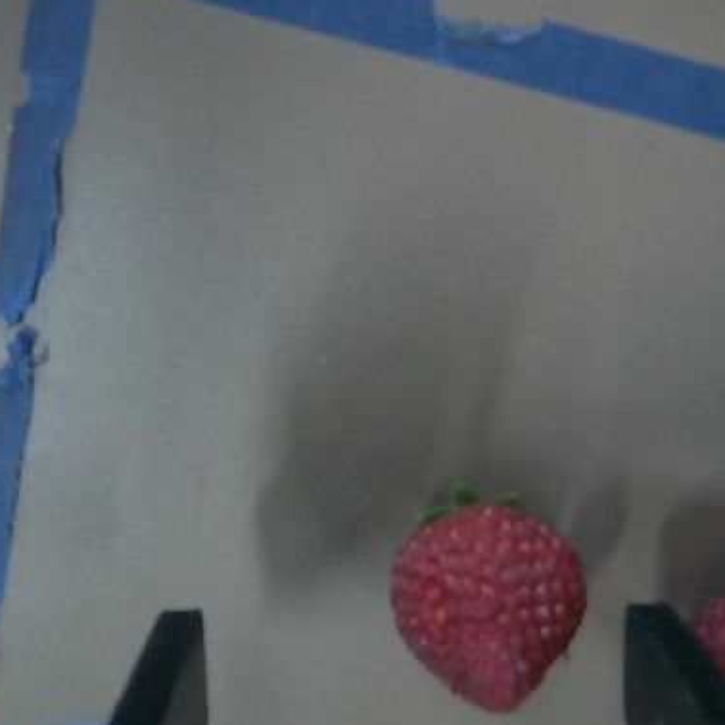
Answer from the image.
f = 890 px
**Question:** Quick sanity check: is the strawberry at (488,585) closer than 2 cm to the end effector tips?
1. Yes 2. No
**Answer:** 2. No

